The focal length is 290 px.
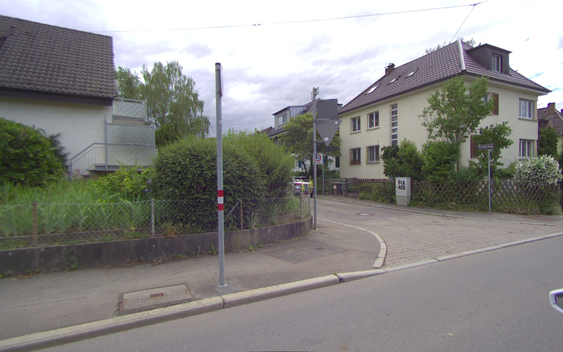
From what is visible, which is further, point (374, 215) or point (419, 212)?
point (419, 212)

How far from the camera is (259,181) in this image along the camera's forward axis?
6.58 m

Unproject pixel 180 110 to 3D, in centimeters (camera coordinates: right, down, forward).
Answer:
(-1440, -903, 4025)

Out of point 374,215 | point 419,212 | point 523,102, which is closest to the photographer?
point 374,215

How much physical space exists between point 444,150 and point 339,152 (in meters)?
12.5

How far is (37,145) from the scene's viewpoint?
6.81m

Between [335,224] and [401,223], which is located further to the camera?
[401,223]

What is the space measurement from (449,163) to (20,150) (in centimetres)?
1625

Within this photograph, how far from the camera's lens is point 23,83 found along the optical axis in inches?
459

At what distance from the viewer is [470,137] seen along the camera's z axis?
48.7ft

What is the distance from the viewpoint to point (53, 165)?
737 cm

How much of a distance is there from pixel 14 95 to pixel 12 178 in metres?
8.03

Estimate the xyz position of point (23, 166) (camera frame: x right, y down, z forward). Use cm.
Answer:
(-596, -26, 662)

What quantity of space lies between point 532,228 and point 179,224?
1103 centimetres

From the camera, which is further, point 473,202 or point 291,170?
point 473,202

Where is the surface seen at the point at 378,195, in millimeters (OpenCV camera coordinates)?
(5766, 1030, 17564)

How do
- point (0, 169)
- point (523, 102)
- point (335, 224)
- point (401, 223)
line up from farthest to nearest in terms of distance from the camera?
1. point (523, 102)
2. point (401, 223)
3. point (335, 224)
4. point (0, 169)

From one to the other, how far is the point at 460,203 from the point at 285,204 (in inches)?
393

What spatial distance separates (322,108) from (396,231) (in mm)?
4084

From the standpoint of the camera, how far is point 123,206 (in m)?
5.42

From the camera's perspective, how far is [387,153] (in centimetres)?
1764

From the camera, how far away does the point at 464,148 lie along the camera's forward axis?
1757 cm

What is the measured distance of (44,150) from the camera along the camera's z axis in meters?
7.06
